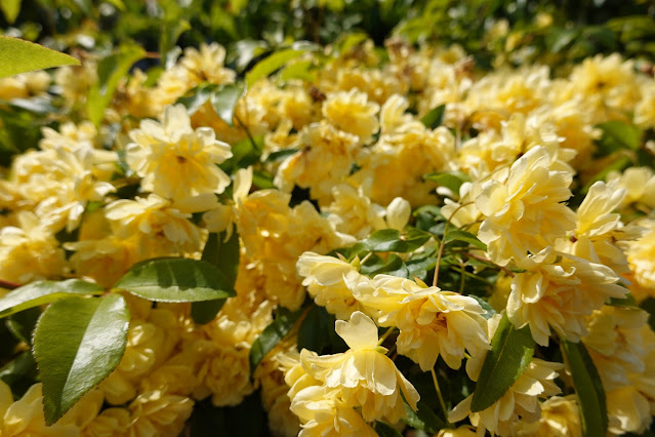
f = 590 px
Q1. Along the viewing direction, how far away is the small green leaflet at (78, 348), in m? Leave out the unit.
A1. 0.130

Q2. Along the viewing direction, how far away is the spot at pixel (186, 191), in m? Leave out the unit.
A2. 0.155

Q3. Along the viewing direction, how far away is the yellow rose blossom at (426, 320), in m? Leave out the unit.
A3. 0.116

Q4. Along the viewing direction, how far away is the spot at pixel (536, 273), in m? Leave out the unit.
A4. 0.124

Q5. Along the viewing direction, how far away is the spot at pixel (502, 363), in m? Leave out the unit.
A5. 0.123

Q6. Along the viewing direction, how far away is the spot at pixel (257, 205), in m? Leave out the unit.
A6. 0.158

